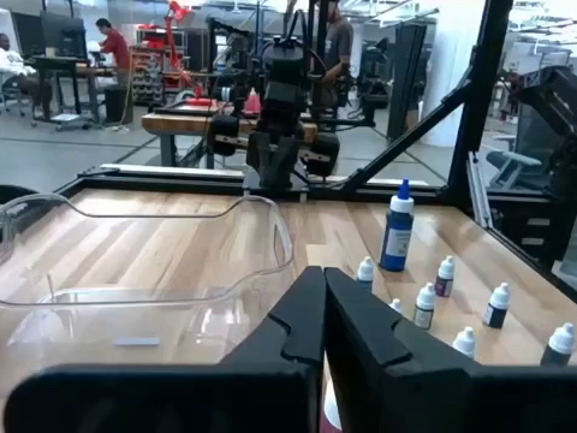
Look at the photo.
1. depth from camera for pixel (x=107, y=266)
It's about 0.435 m away.
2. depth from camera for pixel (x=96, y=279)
It's about 0.411 m away.
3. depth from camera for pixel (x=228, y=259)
It's about 0.469 m away.
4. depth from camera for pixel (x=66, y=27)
It's about 3.430 m away.
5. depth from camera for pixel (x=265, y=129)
It's about 0.541 m away.
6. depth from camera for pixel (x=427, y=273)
It's about 0.462 m away.
